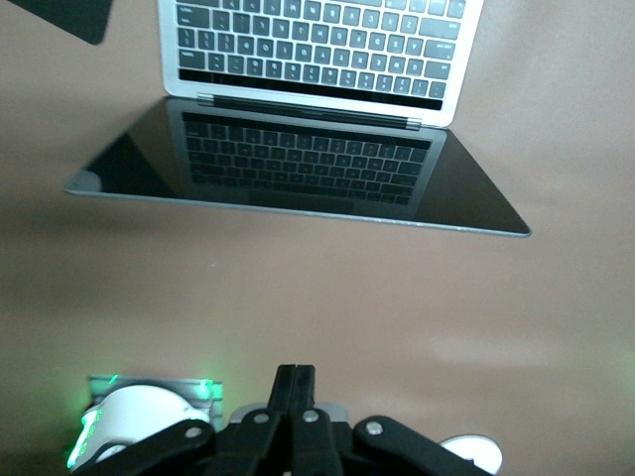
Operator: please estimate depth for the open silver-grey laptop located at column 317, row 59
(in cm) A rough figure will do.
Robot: 38 cm.
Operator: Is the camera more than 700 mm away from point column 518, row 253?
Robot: Nope.
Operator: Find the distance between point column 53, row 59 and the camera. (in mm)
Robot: 374 mm.
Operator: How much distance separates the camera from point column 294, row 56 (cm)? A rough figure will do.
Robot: 38 cm.
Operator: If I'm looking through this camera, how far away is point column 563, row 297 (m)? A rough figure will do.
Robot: 0.53 m.
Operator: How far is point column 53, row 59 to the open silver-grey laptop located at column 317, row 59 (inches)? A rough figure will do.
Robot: 10 in.
